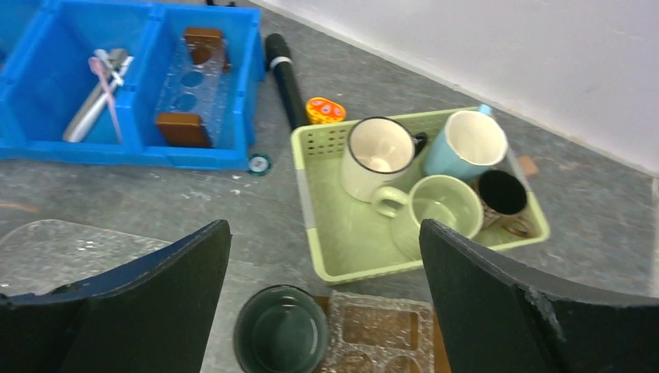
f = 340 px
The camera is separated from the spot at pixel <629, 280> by 476mm.
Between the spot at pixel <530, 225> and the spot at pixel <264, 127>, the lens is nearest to the spot at pixel <530, 225>.
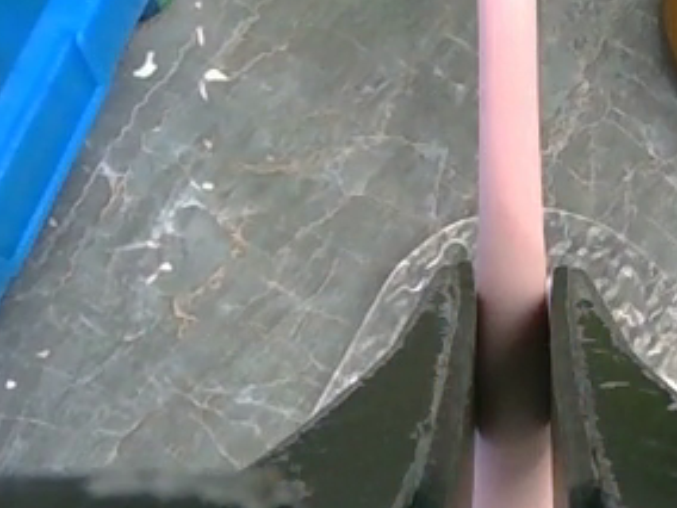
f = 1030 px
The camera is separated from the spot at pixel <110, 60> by 359mm.
